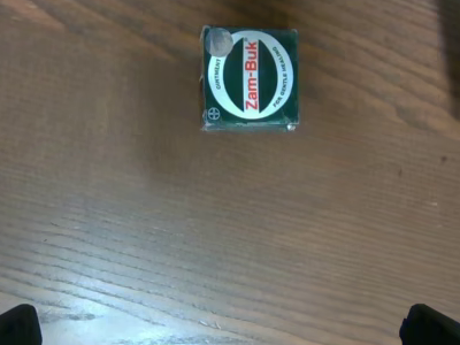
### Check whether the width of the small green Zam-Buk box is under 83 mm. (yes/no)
Yes.

